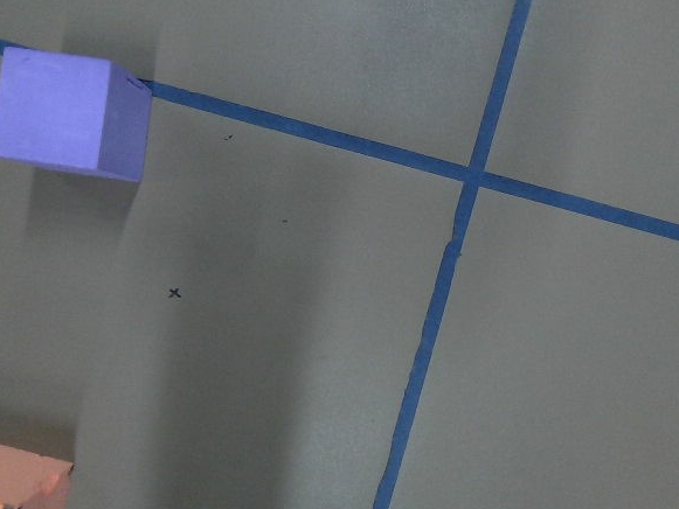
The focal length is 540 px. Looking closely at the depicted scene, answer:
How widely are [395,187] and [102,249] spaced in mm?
194

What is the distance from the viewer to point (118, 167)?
1.044 feet

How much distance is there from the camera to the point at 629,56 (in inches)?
13.52

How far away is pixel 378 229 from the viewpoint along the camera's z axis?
0.349 m

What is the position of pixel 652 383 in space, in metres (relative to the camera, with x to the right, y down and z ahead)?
(0.203, 0.084, 0.348)

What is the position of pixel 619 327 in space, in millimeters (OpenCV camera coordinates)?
(182, 47, 347)

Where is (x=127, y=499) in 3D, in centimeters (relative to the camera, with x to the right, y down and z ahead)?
(-13.7, 15.9, 35.6)

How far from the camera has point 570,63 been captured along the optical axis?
1.130 feet

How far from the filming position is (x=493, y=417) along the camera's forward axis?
0.350m

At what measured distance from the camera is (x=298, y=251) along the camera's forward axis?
351 millimetres

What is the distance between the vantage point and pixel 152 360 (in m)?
0.354

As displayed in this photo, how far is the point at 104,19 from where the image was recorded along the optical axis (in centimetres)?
35.0

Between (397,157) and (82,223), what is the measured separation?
0.209 meters

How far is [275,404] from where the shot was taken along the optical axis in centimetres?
35.3

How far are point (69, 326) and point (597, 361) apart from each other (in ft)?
1.126

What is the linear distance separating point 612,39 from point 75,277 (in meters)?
0.381

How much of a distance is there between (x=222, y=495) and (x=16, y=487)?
118 mm

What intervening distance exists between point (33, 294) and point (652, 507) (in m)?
0.426
